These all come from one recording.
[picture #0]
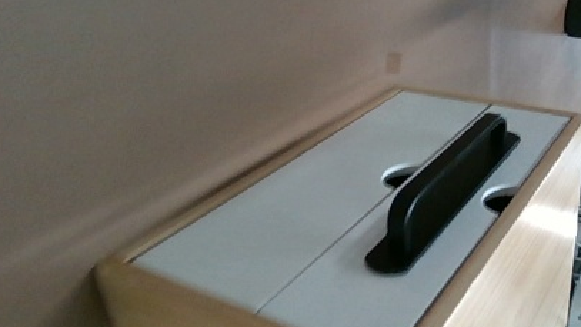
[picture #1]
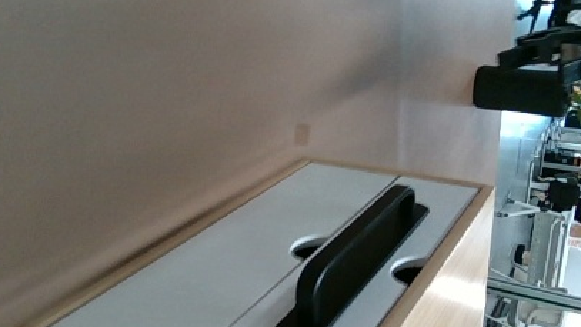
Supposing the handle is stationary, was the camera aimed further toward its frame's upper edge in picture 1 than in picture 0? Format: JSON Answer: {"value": "yes"}
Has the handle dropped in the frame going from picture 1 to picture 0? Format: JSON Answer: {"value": "no"}
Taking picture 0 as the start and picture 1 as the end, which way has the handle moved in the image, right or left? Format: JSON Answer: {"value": "left"}
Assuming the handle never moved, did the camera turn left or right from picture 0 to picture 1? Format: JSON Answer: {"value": "right"}
